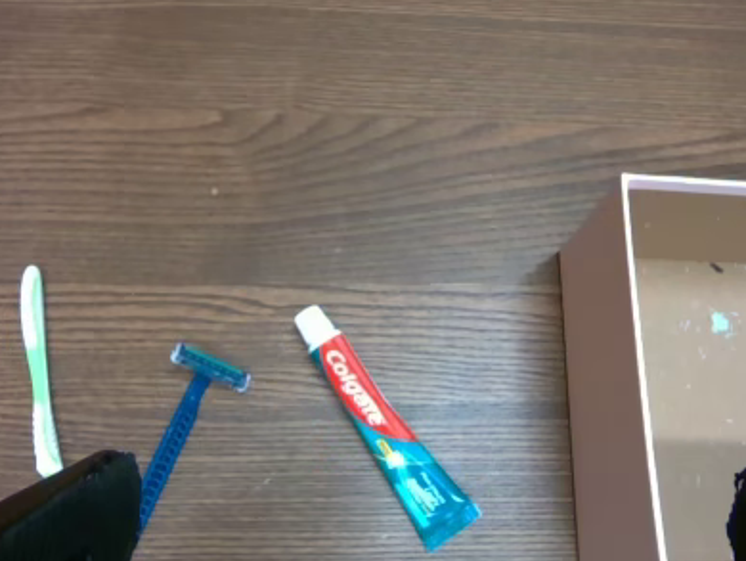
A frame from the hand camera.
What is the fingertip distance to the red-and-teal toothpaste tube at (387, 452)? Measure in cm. 24 cm
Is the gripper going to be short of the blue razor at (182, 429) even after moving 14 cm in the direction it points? Yes
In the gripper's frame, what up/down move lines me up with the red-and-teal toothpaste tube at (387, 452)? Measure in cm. Down: 16 cm
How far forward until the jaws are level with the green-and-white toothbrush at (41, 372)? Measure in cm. 20 cm
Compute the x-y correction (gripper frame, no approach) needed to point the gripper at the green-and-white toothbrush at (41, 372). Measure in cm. Left: 21 cm / down: 12 cm
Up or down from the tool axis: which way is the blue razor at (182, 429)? Down
